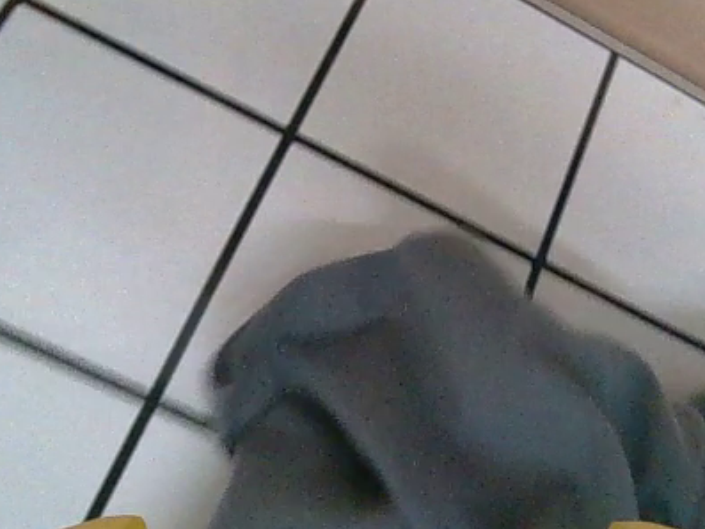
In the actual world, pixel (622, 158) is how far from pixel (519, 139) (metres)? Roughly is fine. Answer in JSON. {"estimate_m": 0.04}
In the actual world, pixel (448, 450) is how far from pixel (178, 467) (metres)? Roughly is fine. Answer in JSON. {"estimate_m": 0.08}
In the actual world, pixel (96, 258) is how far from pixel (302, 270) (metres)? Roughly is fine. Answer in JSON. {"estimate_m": 0.06}
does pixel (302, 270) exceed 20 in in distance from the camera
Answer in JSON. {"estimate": false}
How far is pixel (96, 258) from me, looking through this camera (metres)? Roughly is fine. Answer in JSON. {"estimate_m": 0.22}
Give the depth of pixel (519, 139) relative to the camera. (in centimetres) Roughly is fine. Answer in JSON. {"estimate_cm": 26}
